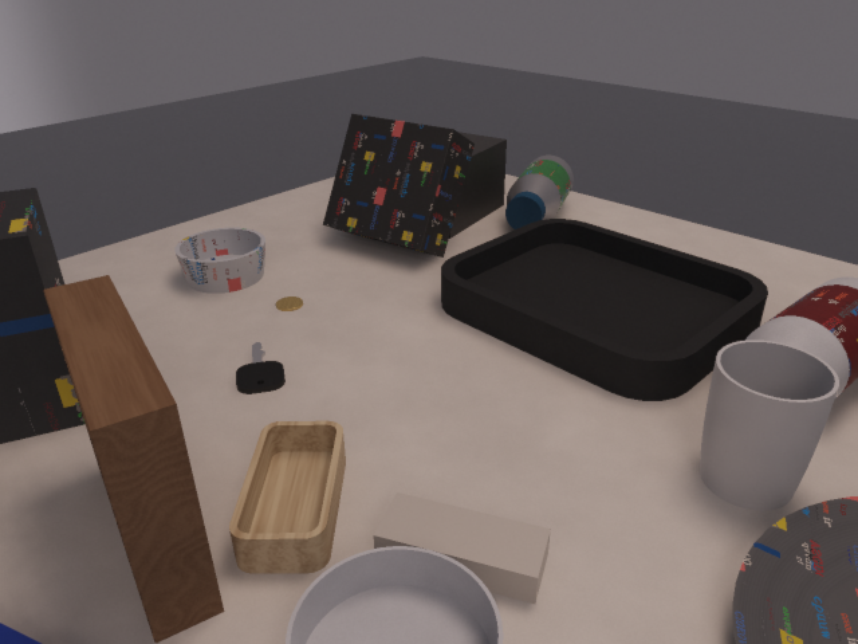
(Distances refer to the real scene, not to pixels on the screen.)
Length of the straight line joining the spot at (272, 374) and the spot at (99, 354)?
Around 16 cm
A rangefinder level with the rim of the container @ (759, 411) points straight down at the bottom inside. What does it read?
Around 6 cm
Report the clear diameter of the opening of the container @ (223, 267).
Around 6 cm
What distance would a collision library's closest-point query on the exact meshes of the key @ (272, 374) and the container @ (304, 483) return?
Around 5 cm
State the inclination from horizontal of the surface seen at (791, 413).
Around 90 degrees
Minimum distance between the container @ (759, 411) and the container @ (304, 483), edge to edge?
Around 16 cm
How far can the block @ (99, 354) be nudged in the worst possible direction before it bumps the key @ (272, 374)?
Around 6 cm
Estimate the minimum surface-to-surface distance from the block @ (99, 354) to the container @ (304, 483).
Around 1 cm
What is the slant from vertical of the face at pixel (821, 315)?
Around 85 degrees
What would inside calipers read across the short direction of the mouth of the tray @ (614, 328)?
Around 13 cm
